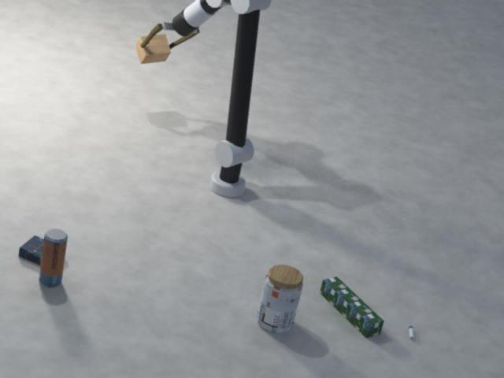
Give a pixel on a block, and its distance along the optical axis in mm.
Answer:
(153, 50), 3514 mm

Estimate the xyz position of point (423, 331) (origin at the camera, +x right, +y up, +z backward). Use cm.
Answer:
(41.6, -34.5, -303.1)

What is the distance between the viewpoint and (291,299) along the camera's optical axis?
9.389ft

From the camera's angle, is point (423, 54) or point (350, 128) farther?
point (423, 54)

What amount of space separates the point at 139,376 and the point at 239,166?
0.87 metres

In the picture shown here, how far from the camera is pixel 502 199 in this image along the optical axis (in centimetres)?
369.8

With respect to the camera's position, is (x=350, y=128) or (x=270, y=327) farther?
(x=350, y=128)

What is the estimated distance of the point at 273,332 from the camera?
9.547ft

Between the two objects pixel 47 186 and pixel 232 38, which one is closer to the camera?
pixel 47 186

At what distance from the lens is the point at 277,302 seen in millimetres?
2861

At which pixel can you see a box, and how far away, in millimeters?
(351, 307), 2988 millimeters

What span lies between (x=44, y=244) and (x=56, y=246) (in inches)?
1.25

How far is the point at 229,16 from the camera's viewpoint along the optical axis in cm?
452.6

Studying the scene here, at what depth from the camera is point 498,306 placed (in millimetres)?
3188

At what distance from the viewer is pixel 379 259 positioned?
3278 mm

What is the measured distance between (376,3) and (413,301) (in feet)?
6.77

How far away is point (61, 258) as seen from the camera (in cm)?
286.5

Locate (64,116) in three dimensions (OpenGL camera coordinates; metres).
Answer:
(-0.544, 0.212, -3.636)

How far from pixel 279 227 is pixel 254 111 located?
0.67 meters
